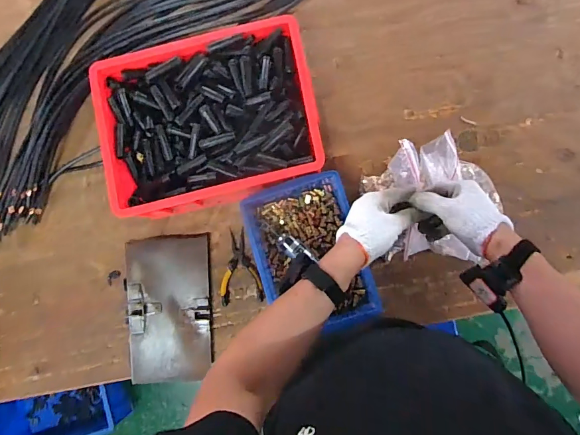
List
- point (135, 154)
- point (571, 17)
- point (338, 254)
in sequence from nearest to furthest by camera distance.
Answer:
point (338, 254)
point (135, 154)
point (571, 17)

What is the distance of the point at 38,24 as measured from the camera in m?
0.905

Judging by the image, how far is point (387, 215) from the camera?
55.7 centimetres

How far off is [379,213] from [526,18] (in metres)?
0.647

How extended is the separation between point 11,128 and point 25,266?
326 millimetres

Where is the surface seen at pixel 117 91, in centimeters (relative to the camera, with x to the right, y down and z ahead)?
(-34.1, -25.0, 75.8)

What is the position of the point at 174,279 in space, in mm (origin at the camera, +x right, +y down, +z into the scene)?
(-251, 135, 832)

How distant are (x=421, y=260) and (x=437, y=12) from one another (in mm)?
559

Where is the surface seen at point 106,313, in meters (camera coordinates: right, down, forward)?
(-0.410, 0.214, 0.858)

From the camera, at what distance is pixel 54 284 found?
859mm

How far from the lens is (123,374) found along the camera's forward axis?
0.860m

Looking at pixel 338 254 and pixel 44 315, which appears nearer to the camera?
pixel 338 254

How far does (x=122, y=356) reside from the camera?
857 millimetres

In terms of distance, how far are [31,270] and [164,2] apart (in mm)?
693

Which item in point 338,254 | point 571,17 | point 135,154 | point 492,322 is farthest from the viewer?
point 492,322

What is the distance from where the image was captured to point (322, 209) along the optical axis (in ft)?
2.696

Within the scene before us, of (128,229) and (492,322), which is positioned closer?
(128,229)

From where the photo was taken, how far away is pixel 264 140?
0.715 meters

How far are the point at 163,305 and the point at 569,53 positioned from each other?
1029 mm

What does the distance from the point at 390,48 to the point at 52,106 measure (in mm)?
802

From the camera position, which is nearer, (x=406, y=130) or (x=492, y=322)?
(x=406, y=130)

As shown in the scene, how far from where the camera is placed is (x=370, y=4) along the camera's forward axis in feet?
2.885

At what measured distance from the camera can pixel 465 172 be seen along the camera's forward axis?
72.8 cm
